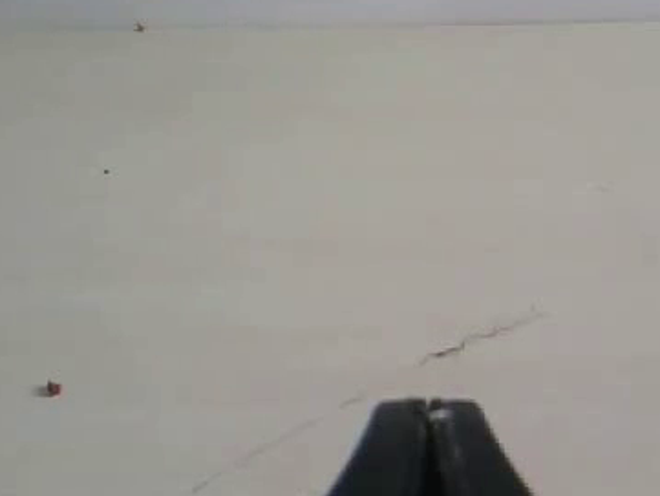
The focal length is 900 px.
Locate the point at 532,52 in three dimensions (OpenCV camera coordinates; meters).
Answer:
(0.141, -0.137, 0.614)

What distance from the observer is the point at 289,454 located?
346 millimetres

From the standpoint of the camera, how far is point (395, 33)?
2.150 feet

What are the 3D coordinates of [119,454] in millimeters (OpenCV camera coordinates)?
(-79, 78, 356)

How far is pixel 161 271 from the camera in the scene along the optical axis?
1.466 feet

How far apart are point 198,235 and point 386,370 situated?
0.463 ft

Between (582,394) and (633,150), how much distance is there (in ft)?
0.645

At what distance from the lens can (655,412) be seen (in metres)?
0.342

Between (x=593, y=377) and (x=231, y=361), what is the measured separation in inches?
5.99

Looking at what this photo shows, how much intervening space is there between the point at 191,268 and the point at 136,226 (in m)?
0.051

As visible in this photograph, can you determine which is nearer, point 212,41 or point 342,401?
point 342,401

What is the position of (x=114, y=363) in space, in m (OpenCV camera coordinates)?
(-0.091, 0.049, 0.398)

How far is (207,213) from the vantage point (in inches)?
19.09

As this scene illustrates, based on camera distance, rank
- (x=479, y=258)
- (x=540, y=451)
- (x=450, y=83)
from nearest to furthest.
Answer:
(x=540, y=451)
(x=479, y=258)
(x=450, y=83)

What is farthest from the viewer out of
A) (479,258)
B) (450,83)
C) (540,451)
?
(450,83)

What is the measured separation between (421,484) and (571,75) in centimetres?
52.6

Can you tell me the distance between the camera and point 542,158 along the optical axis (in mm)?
501

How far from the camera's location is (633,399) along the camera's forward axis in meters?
0.349

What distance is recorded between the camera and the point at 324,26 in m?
0.676

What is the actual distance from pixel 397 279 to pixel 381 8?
0.305 m

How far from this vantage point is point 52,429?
371mm

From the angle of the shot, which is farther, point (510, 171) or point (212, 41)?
point (212, 41)

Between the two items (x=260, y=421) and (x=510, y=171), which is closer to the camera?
(x=260, y=421)
